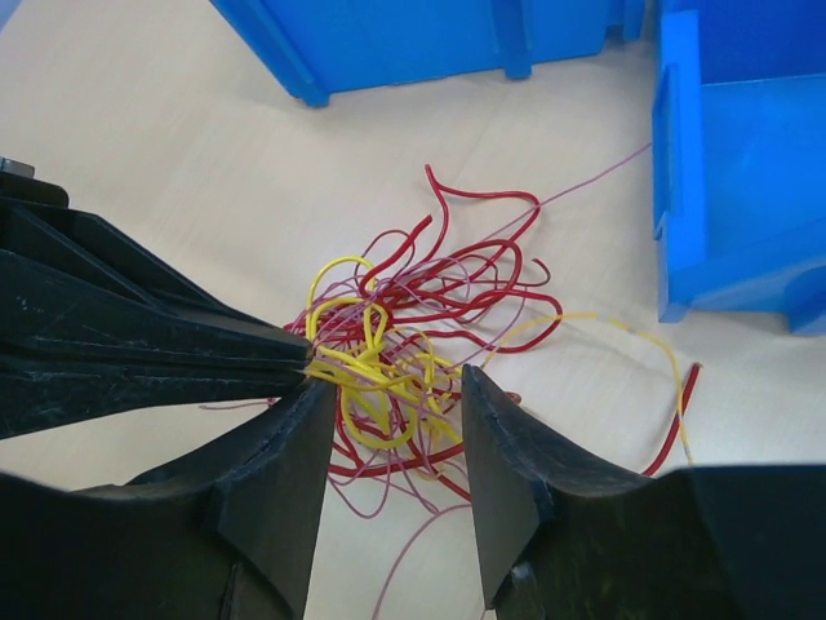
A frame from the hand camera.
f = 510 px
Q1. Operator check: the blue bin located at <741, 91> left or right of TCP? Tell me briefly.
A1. Hmm, right.

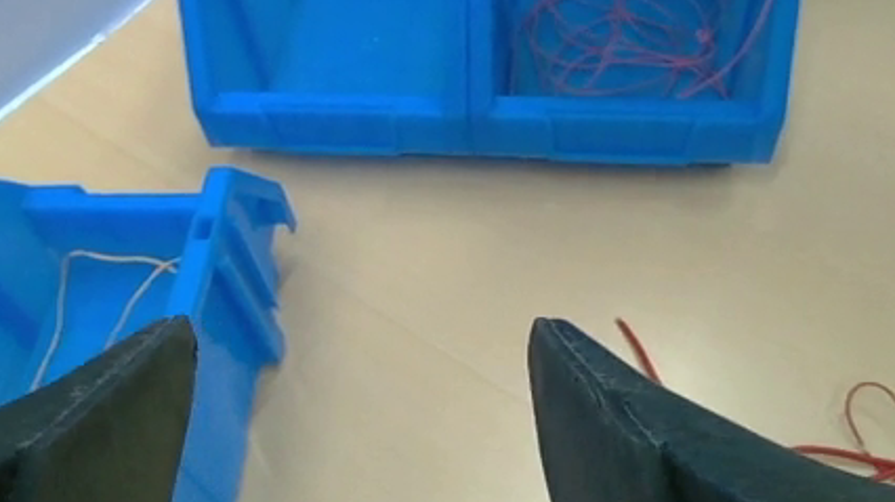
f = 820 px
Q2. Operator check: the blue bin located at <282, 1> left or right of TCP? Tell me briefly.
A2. Hmm, left.

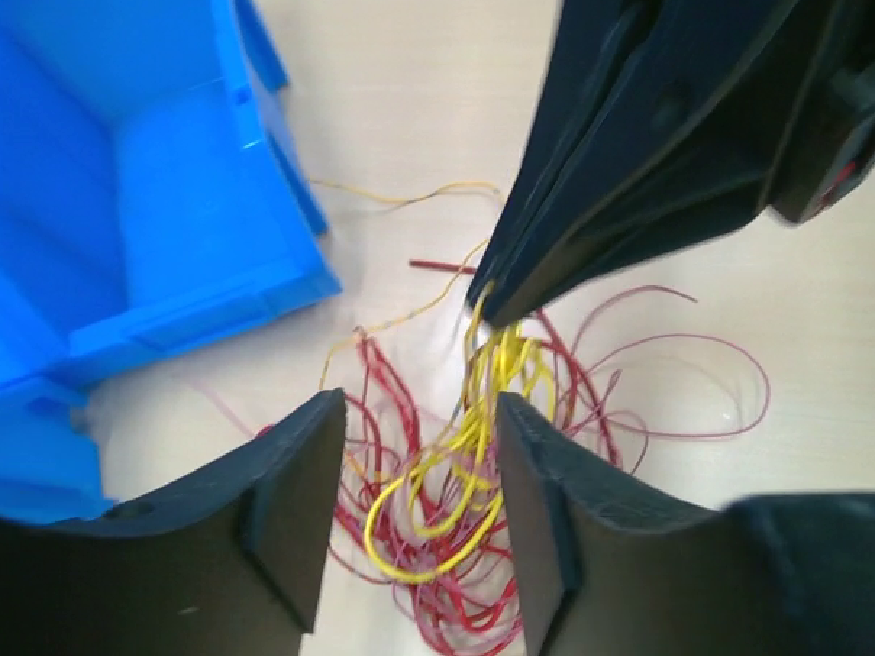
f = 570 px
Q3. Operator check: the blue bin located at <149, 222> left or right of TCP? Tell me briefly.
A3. Hmm, left.

